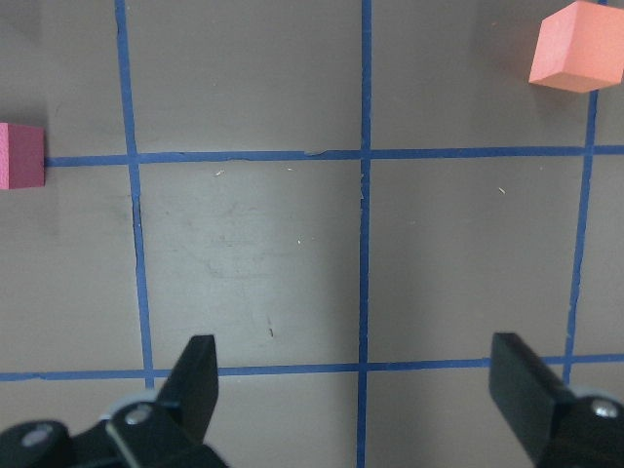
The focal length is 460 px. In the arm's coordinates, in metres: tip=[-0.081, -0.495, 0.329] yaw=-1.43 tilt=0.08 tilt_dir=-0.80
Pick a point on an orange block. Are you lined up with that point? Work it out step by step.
Orange block: at (579, 53)
Going straight down, the gripper lands at: (318, 219)
Gap right in the image ≈ 0.236 m
Gap up in the image ≈ 0.154 m
Image right, in the arm's axes = (cos(yaw), sin(yaw)) = (cos(-1.43), sin(-1.43)) = (0.140, -0.990)
Image up, in the arm's axes = (-sin(yaw), cos(yaw)) = (0.990, 0.140)
Move = gap right × image right + gap up × image up = 0.236 × (0.140, -0.990) + 0.154 × (0.990, 0.140) = (0.185, -0.212) m
Goal = tip + move = (-0.081, -0.495) + (0.185, -0.212) = (0.104, -0.707) m
Distance to move = √(0.185² + (-0.212)²) = 0.281 m
Lined up (within 0.02 m)? 0.281 ≥ 0.02, so no
